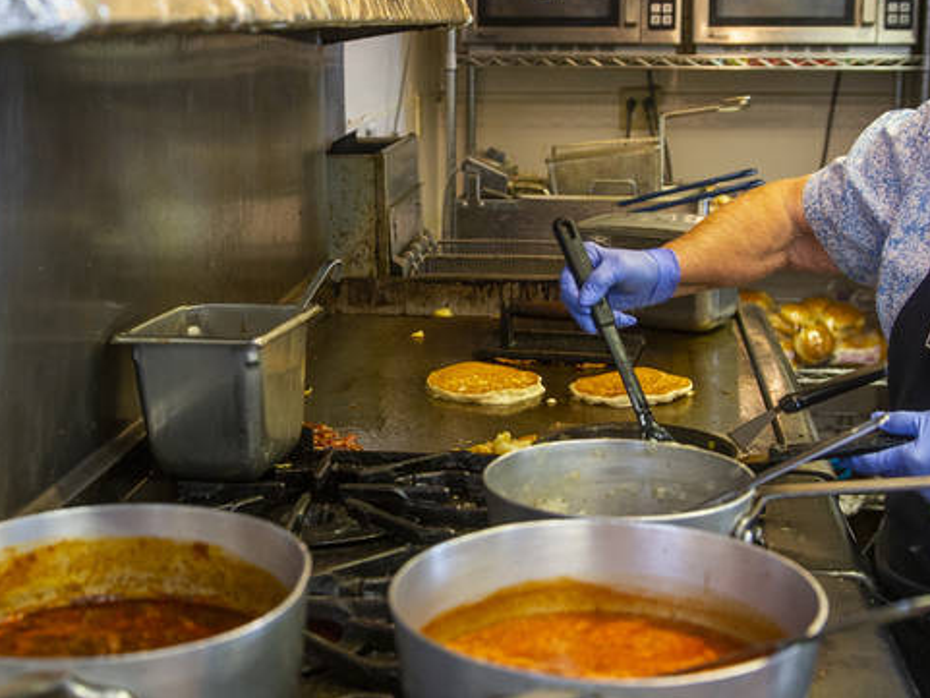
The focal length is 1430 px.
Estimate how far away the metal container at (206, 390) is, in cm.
201.4
